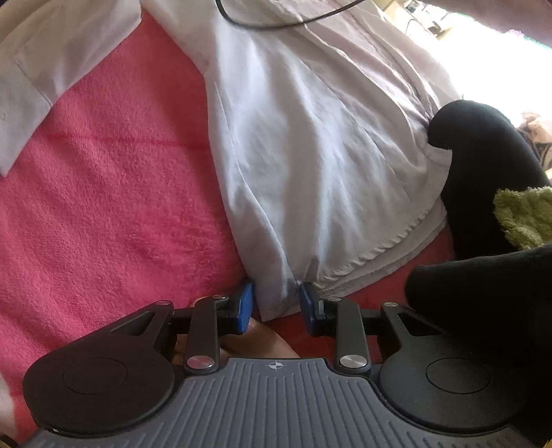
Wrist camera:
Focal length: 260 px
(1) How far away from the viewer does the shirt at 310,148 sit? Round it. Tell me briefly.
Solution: Around 16 cm.
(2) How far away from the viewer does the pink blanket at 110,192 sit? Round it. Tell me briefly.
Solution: Around 11 cm.
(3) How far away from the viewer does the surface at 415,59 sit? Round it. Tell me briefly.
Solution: Around 33 cm.
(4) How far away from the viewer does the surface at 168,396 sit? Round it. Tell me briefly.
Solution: Around 5 cm.
